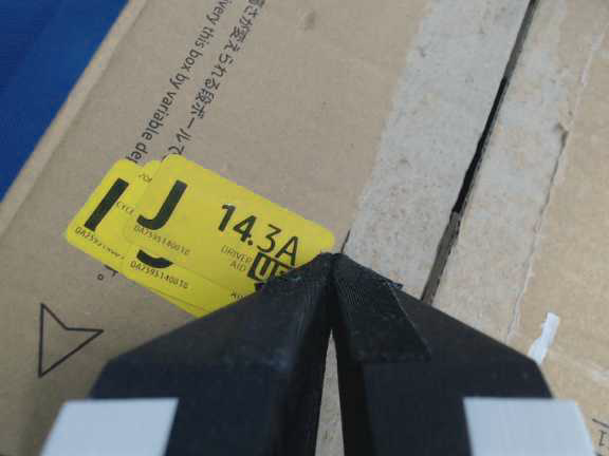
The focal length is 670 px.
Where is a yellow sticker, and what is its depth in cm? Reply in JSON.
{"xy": [202, 238], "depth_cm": 17.9}
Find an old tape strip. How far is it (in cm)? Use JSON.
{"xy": [439, 149], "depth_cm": 20.6}
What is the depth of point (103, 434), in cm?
6.6
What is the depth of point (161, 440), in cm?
6.5
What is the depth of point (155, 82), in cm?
18.6
